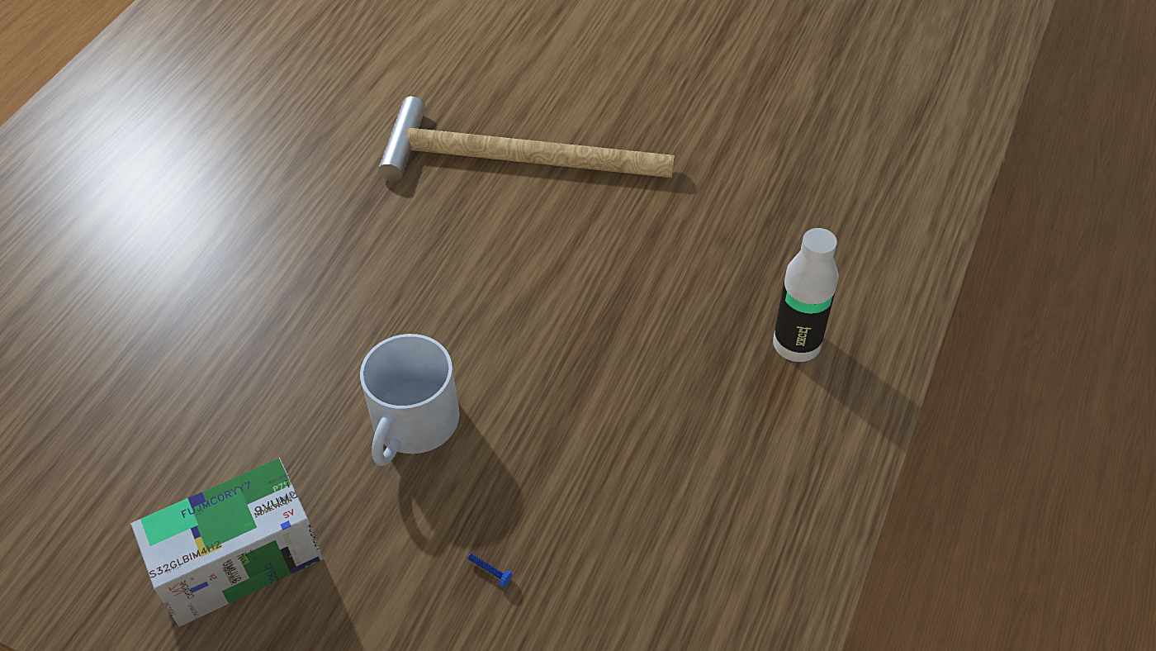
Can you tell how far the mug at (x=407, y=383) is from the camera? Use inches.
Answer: around 45.5 inches
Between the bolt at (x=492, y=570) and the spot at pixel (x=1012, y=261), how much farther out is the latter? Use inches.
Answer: around 47.1 inches
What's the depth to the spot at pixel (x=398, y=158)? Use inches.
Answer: around 51.8 inches
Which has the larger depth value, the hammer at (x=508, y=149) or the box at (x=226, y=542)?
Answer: the hammer
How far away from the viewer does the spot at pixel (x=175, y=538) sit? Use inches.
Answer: around 38.6 inches
